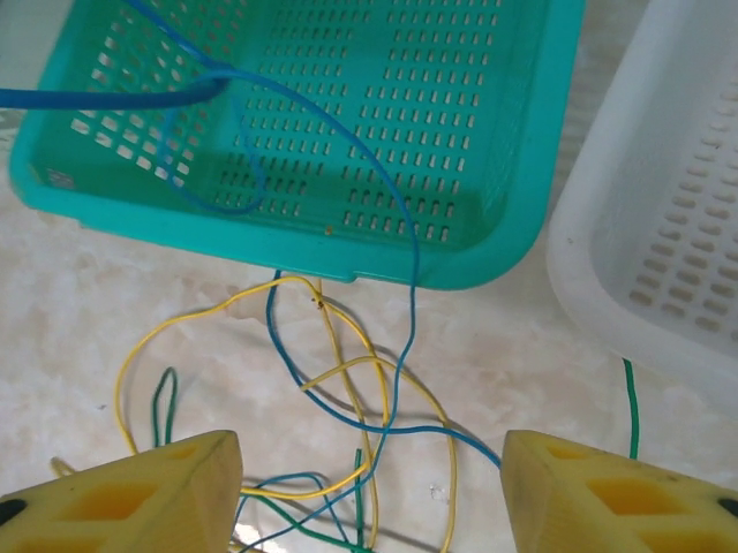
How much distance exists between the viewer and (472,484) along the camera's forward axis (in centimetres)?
23.6

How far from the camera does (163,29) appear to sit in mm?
274

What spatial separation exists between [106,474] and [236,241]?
12.3cm

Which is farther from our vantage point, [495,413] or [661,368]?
[495,413]

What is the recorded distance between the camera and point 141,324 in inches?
12.31

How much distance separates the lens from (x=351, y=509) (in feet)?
0.815

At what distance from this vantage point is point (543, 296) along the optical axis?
250 millimetres

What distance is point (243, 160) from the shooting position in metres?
0.320

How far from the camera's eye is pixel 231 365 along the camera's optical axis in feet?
0.944

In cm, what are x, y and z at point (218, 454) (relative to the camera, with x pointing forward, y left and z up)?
(8.2, 2.8, -3.2)

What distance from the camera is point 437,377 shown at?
0.254m

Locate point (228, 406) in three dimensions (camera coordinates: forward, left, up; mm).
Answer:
(281, 87, -78)

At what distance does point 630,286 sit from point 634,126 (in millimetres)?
106

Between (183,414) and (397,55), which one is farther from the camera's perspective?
(397,55)

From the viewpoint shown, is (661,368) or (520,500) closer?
(520,500)

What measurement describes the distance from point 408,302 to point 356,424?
0.076 meters

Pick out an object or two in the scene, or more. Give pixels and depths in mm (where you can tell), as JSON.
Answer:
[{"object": "white basket", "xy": [646, 230], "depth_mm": 238}, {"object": "dark green cable", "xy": [633, 403]}, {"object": "yellow cable", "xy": [336, 347]}]

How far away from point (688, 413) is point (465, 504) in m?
0.119
